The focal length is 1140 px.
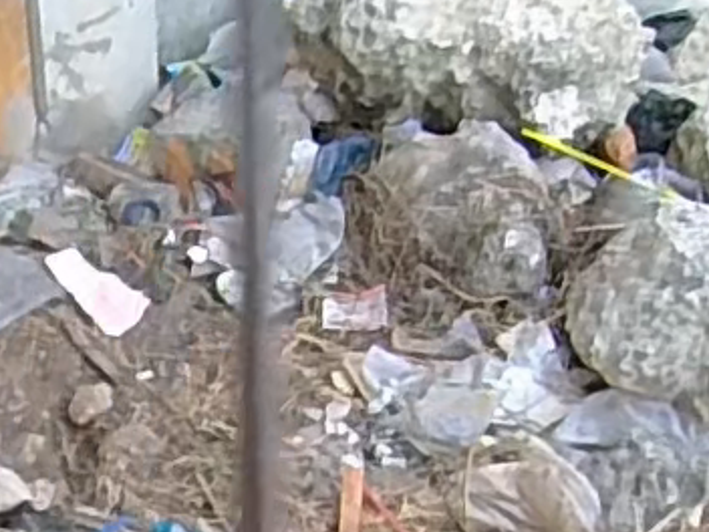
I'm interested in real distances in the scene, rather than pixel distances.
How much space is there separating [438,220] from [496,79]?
8.38 inches

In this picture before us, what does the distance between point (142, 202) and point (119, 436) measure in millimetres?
368

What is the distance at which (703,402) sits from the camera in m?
1.104

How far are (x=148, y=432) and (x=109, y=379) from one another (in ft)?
0.303

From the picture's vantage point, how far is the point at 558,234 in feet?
4.208

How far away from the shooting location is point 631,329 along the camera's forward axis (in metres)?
1.121

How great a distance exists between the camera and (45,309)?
1.236 metres

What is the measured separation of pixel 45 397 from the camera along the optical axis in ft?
3.776

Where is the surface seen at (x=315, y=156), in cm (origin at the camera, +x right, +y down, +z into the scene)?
(-5.1, -14.0, 145.3)

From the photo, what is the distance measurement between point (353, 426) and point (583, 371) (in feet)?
0.820

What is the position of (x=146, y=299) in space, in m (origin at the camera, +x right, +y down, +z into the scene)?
(-0.235, 0.037, 1.272)

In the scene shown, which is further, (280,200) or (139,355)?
(280,200)

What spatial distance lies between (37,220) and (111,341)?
23.9 cm

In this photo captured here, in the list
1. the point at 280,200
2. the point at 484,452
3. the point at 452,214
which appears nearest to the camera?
the point at 484,452

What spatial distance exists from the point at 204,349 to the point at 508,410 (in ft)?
1.083

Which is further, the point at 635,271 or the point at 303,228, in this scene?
the point at 303,228

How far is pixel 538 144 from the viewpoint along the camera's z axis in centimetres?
137.4

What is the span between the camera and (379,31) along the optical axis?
137.3 cm

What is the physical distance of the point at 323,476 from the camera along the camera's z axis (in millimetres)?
1091

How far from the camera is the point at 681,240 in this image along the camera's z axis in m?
1.144

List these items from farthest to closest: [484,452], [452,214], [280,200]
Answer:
1. [280,200]
2. [452,214]
3. [484,452]

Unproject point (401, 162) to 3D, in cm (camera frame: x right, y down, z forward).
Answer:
(5.5, -12.1, 133.5)

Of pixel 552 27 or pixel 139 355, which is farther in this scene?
pixel 552 27
